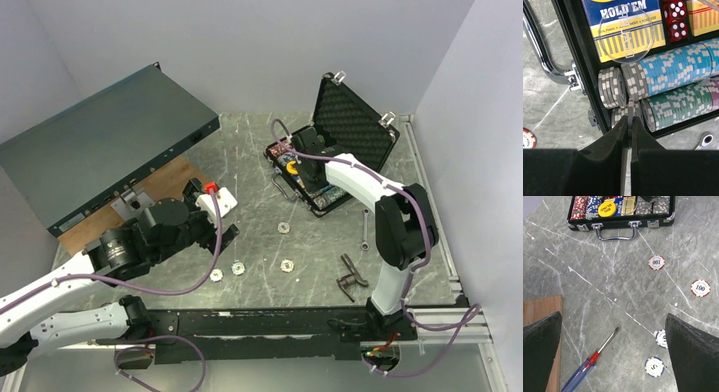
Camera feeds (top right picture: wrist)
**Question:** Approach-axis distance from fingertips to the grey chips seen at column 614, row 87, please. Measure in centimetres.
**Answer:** 2.8 cm

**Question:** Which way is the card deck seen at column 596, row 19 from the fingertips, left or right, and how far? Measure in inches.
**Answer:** 1.1 in left

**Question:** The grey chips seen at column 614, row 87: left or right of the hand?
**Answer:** left

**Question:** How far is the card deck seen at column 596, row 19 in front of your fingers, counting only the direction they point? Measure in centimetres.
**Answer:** 6.4 cm

